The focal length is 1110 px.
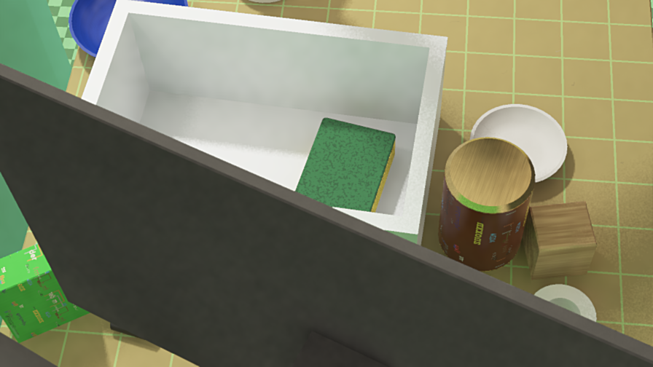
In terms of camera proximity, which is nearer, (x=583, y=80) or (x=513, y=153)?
(x=513, y=153)

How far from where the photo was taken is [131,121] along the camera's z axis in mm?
563

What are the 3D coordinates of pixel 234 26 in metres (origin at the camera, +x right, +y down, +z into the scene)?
(-0.082, -0.140, 0.985)

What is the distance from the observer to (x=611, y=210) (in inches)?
39.70

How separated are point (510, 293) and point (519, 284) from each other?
475 millimetres

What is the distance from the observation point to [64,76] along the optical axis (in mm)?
1803

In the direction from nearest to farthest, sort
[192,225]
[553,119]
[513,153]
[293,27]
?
[192,225] → [513,153] → [293,27] → [553,119]

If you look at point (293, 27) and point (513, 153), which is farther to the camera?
point (293, 27)

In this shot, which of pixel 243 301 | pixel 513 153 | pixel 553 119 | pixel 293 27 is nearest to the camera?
pixel 243 301

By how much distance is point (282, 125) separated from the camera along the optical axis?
106.6 centimetres

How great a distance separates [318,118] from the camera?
1.069 meters

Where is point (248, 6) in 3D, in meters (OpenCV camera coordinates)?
(-0.081, -0.185, 1.152)

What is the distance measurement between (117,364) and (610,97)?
52.8 centimetres

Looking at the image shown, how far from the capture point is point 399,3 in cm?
114.7

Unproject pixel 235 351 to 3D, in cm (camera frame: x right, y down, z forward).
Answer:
(-6.2, 11.4, 75.4)

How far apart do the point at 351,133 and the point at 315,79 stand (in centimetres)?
6.2

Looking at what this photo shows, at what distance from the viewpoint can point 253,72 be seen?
1038mm

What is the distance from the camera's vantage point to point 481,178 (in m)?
0.901

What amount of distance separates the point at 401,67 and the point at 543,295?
0.236 m

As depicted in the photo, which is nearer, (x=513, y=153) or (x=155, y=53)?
(x=513, y=153)

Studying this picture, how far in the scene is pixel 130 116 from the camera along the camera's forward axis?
1.043 m

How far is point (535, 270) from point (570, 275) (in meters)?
0.037

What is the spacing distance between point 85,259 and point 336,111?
380mm
